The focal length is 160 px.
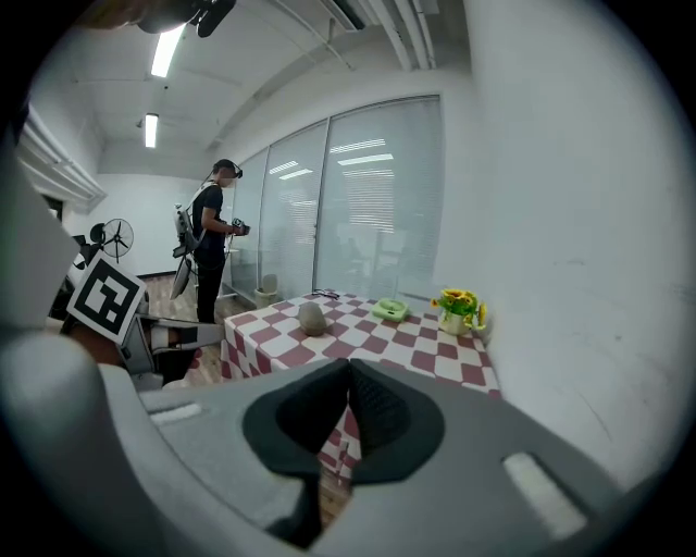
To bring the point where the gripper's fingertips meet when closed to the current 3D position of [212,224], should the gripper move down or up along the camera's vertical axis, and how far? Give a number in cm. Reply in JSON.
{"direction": "up", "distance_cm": 48.7}

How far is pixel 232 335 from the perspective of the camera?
43.5cm

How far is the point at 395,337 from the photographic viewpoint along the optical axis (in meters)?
0.49

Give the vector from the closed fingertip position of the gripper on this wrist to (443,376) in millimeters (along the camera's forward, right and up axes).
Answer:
(219, 223, -177)

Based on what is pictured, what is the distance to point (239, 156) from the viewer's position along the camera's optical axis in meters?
2.20

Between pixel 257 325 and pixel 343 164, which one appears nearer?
pixel 257 325

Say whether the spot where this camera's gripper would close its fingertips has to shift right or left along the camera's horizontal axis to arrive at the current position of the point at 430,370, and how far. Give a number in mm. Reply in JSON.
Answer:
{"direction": "right", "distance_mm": 199}

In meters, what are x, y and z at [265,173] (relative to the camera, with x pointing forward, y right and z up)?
(1.859, -1.168, 1.448)

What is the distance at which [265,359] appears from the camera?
0.34 meters

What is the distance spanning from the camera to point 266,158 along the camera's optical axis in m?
1.81

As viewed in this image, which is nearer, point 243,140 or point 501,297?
point 501,297

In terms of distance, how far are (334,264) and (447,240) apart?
3.094ft

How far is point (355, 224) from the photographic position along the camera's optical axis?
1328mm

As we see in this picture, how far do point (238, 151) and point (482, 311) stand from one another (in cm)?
394.8

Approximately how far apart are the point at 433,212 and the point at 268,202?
1932 mm

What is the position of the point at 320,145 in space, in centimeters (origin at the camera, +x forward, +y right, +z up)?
(138.5, -32.0, 137.2)

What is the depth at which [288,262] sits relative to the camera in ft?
5.86

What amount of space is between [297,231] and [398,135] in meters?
1.30

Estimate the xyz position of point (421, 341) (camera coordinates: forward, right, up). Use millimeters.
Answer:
(485, 223, -196)

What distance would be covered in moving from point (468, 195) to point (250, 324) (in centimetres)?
132.3

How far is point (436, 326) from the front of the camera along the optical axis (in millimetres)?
585

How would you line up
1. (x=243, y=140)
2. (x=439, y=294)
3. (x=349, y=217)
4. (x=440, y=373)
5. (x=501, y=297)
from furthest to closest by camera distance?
(x=243, y=140)
(x=349, y=217)
(x=439, y=294)
(x=501, y=297)
(x=440, y=373)

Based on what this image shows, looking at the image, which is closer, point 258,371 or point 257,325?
point 258,371

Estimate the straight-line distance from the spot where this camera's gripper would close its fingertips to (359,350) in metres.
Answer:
0.34

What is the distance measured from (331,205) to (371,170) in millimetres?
467

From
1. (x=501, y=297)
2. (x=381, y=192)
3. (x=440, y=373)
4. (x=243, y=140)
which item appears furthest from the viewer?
(x=243, y=140)

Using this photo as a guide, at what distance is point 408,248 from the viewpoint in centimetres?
114.0
